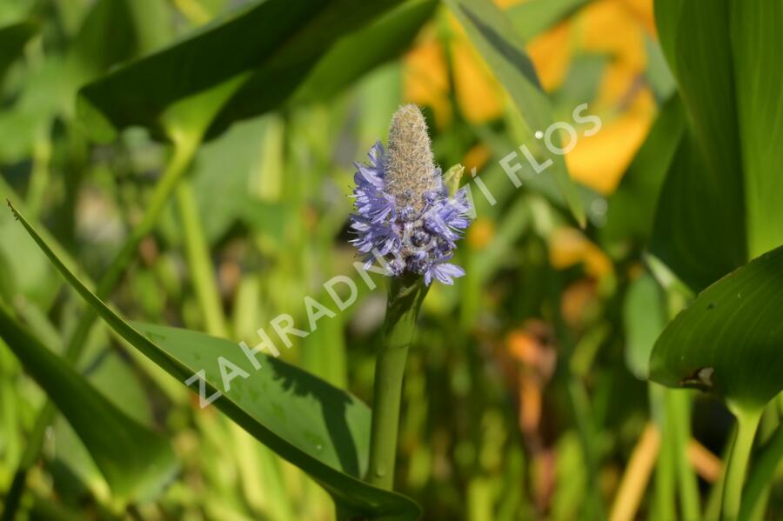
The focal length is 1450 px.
please estimate depth for the pontederia plant at pixel x=408, y=256
Tell me briefly. Answer: 0.468 m, roughly.
